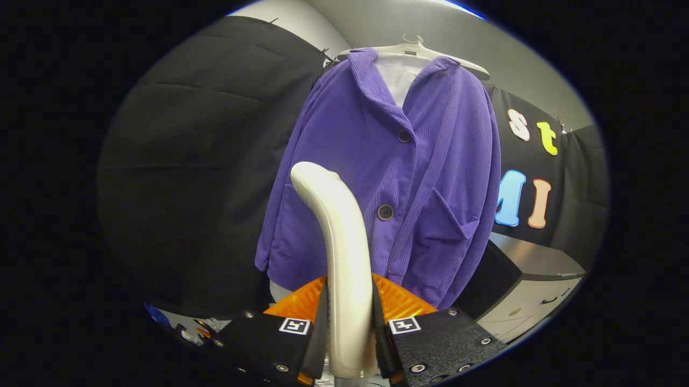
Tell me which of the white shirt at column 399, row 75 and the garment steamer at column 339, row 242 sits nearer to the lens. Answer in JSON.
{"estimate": "garment steamer"}
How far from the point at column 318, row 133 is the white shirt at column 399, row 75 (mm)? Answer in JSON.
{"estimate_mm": 204}
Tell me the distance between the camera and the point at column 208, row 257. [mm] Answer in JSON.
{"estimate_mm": 605}
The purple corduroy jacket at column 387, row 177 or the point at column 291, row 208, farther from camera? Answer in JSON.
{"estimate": "point at column 291, row 208"}
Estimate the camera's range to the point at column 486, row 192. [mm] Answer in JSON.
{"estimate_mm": 218}
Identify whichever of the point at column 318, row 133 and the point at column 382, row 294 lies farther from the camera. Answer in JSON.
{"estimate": "point at column 318, row 133"}
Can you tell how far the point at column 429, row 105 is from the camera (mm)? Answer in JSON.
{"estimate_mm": 210}
